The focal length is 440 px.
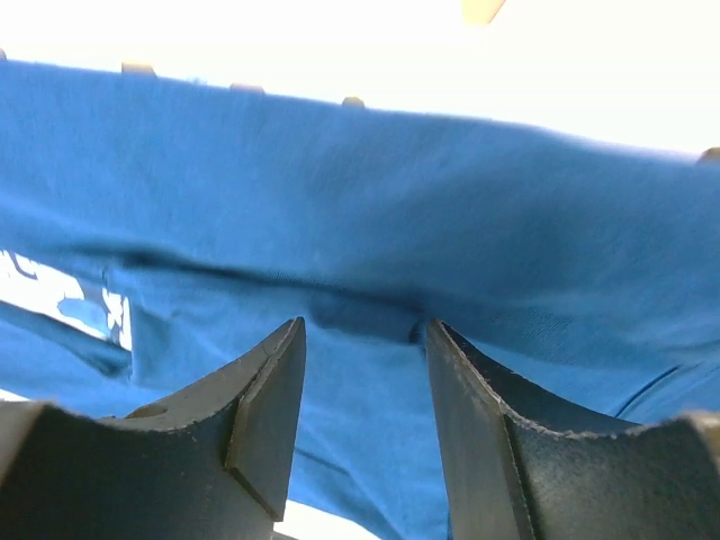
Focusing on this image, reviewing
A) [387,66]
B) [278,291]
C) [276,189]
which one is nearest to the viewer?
[387,66]

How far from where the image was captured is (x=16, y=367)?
0.939 feet

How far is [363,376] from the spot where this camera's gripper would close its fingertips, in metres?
0.038

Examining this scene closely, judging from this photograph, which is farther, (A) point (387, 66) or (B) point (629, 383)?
(B) point (629, 383)

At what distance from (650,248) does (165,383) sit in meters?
0.216

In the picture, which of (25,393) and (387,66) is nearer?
(387,66)

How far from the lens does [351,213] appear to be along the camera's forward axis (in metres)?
0.139

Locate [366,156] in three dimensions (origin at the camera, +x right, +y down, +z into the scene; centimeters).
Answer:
(-0.1, -3.5, 12.9)

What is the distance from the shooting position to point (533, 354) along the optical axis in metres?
0.152

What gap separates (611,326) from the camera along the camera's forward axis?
0.452ft

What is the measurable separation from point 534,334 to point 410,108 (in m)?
0.084

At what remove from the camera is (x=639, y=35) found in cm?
10.1

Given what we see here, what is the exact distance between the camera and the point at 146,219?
16.7 cm

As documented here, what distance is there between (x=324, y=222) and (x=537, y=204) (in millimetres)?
65

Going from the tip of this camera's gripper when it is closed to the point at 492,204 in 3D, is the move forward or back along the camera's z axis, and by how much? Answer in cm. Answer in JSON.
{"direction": "back", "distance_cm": 2.4}

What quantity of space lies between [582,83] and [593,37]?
0.010 metres

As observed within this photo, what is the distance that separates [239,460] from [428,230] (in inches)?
3.37

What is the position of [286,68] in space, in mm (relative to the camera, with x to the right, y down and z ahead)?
(-24, -62, 130)

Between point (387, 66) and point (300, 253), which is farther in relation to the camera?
point (300, 253)

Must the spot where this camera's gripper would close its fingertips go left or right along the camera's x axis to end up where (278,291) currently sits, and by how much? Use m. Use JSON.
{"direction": "left", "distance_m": 0.033}

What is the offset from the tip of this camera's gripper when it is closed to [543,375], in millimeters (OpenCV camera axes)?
(63, 17, 6)

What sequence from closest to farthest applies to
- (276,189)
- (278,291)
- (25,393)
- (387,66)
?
(387,66) → (276,189) → (278,291) → (25,393)

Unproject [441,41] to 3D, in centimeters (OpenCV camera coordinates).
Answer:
(1.9, -6.1, 11.4)

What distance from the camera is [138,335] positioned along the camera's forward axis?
0.676 feet

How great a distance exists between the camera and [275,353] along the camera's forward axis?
11.1cm

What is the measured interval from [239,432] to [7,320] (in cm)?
25.5

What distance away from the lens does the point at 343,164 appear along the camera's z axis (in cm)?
13.2
